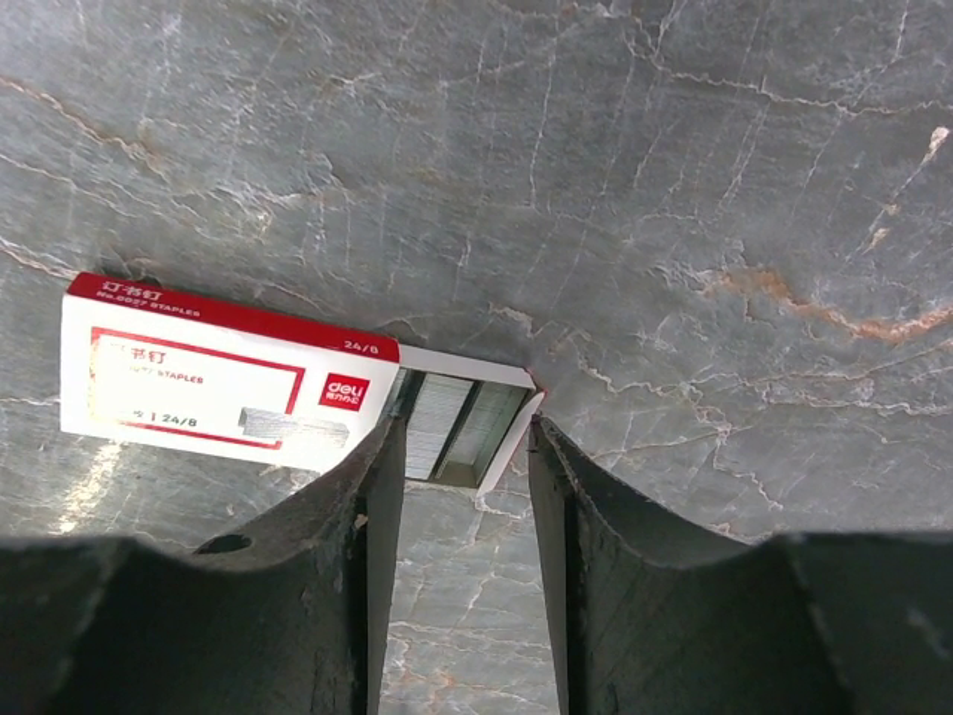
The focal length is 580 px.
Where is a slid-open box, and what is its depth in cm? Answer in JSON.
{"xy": [164, 368], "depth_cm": 12.5}
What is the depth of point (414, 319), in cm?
14.3
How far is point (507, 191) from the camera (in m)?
0.13
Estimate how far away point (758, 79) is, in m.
0.12
